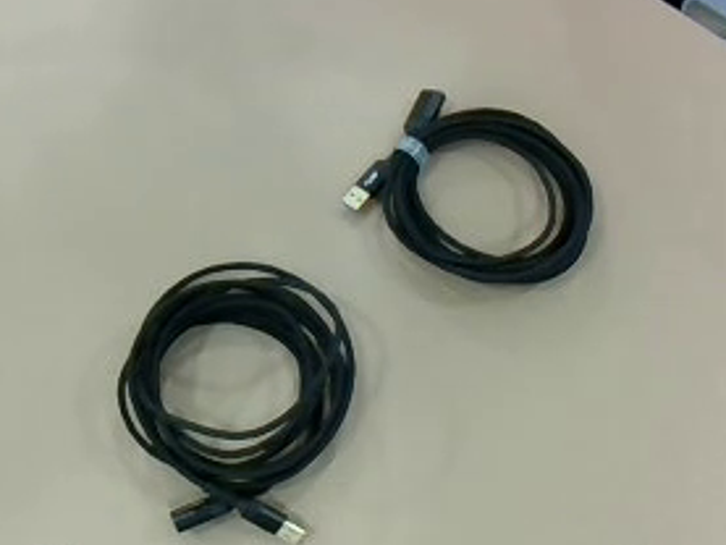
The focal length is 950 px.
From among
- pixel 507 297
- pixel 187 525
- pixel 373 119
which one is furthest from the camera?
pixel 373 119

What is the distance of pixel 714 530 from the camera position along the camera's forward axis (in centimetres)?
49.2

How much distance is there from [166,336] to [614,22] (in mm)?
369

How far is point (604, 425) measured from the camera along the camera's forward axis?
0.516m

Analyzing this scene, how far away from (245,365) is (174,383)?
0.042 metres

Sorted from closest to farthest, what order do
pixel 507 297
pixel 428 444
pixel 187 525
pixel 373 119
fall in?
pixel 187 525 → pixel 428 444 → pixel 507 297 → pixel 373 119

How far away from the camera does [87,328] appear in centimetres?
53.6

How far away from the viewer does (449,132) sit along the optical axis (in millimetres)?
574

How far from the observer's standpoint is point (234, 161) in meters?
0.581

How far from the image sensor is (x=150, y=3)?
2.071 feet

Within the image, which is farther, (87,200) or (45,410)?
(87,200)

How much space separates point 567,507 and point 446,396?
3.57 inches

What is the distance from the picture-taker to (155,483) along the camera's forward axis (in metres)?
0.501

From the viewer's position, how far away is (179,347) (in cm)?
53.3

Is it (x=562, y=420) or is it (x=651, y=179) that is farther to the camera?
(x=651, y=179)

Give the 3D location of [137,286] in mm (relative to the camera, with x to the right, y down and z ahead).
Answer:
(-132, 8, 547)

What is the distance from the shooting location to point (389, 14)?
62.7 cm

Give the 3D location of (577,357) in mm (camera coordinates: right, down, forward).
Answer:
(123, 48, 532)

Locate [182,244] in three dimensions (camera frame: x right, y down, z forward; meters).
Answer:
(-0.107, -0.017, 0.558)

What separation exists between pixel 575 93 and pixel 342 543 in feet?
1.056

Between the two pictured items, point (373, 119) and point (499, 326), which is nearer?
point (499, 326)

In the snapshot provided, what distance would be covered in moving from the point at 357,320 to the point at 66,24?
29.9 cm

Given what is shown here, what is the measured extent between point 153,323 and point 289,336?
76 mm
